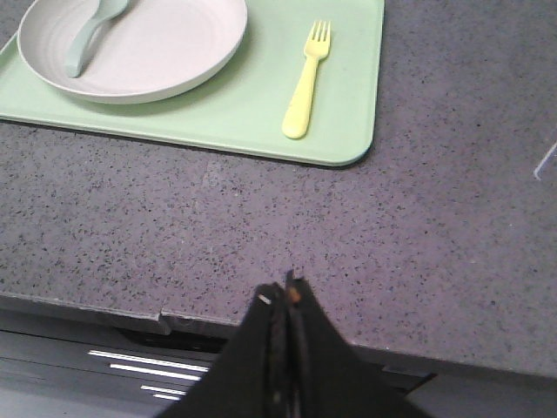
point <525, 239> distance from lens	328 millimetres
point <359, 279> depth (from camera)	312 millimetres
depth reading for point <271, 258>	322 millimetres
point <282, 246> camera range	327 millimetres
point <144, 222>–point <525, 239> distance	293 millimetres
